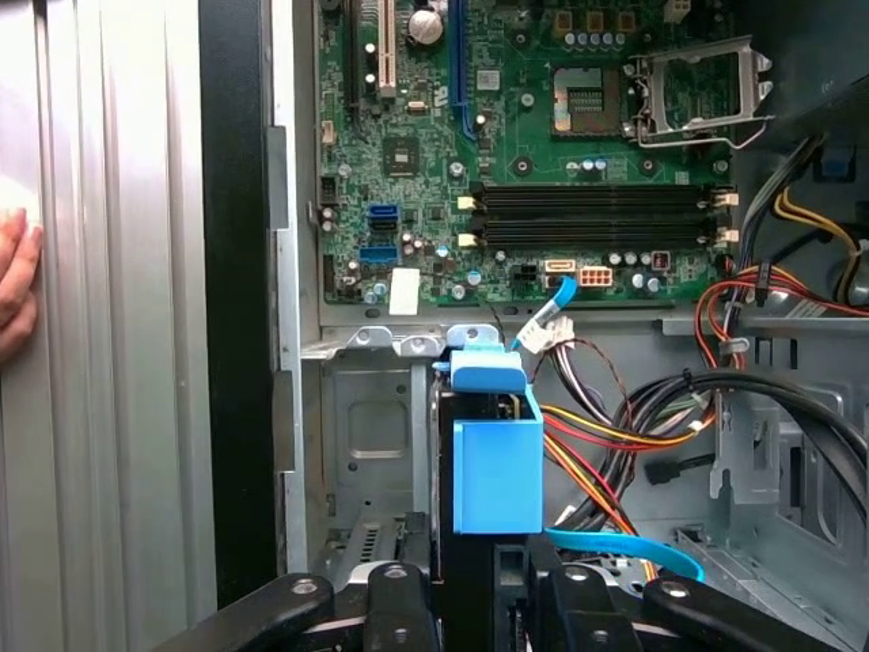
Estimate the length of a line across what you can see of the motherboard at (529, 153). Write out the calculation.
Actual size ≈ 24.2 cm
Endpoints: (319, 153), (728, 153)
Size in pixels = 728 − 319 = 409 px
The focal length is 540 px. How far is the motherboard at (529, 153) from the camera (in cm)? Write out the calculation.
Distance = focal length × actual size / size in pixels = 540 × 24.2 / 409 = 32.0 cm
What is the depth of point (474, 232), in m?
0.306
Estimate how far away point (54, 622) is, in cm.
33.6
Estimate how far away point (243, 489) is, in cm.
16.2
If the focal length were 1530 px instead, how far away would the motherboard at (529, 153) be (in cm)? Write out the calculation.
Distance = focal length × actual size / size in pixels = 1530 × 24.2 / 409 = 90.5 cm
